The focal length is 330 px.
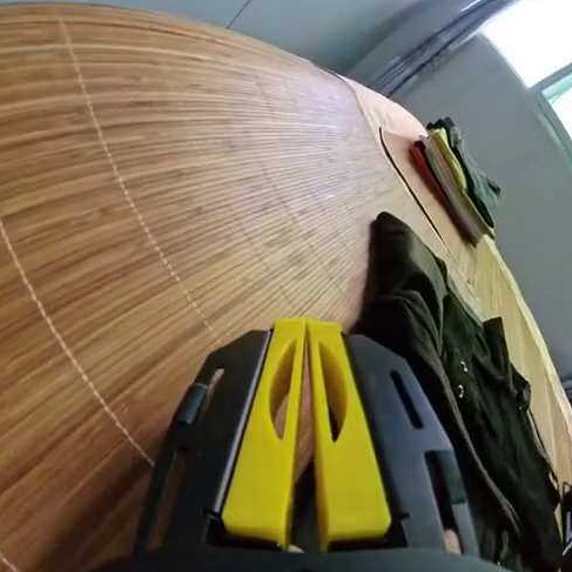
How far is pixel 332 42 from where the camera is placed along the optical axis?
1.370m

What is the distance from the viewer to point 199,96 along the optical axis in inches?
7.97

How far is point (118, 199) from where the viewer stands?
0.458 ft

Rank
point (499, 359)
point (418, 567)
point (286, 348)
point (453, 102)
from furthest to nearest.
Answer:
1. point (453, 102)
2. point (499, 359)
3. point (286, 348)
4. point (418, 567)

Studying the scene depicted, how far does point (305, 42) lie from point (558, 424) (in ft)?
5.786

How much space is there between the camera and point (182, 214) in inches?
6.51

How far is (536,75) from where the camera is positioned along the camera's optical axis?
4.091ft

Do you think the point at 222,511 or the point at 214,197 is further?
the point at 214,197

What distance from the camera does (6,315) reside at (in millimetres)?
89

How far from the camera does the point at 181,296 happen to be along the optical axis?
146 mm

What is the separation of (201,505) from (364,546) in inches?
1.39

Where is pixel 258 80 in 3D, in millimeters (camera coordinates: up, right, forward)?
(186, -26, 272)

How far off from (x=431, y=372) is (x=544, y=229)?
1.866 meters

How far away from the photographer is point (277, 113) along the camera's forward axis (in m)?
0.280

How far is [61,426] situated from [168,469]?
5.1cm

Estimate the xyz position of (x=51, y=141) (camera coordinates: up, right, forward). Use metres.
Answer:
(0.066, -0.102, 0.119)

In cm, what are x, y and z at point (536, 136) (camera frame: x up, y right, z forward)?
(81.2, 125.9, 133.1)

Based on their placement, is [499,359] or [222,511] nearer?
[222,511]

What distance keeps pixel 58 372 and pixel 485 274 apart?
80.9 cm

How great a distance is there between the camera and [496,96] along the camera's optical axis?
4.460 feet

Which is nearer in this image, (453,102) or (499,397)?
(499,397)

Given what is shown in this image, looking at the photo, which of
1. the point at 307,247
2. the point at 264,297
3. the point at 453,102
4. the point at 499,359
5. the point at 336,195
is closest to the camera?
the point at 264,297

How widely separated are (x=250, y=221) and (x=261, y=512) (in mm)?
169
